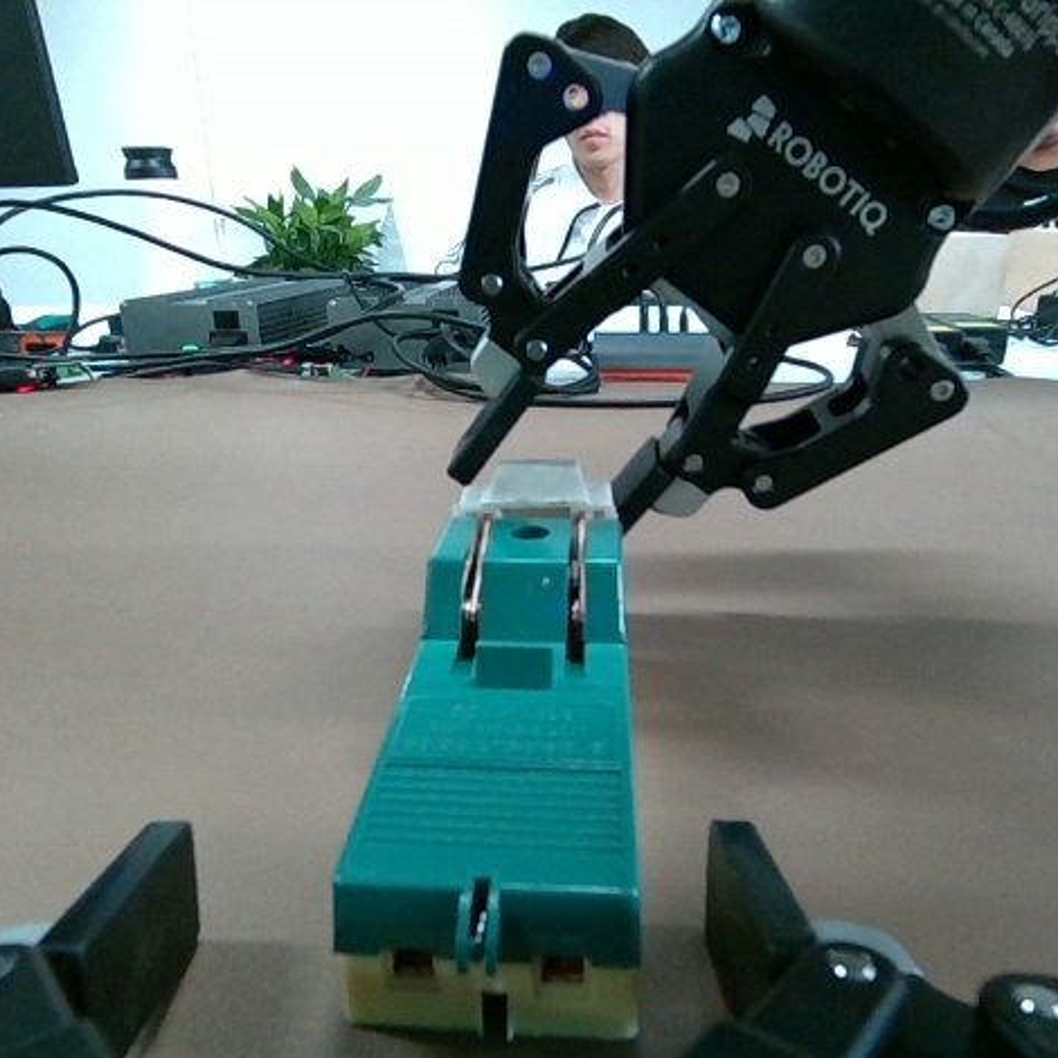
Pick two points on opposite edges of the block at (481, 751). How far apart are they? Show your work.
True size ≈ 4.3 cm
Edge pixels: (379, 751), (631, 751)
Size in the image = 631 - 379 = 252 px
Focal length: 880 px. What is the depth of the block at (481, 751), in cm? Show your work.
Depth = focal length · true size / size in the image = 880 · 4.3 / 252 = 15.0 cm
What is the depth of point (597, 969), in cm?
12.3
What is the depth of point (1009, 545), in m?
0.31
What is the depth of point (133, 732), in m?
0.21
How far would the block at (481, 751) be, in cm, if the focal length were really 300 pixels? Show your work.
Depth = focal length · true size / size in the image = 300 · 4.3 / 252 = 5.1 cm
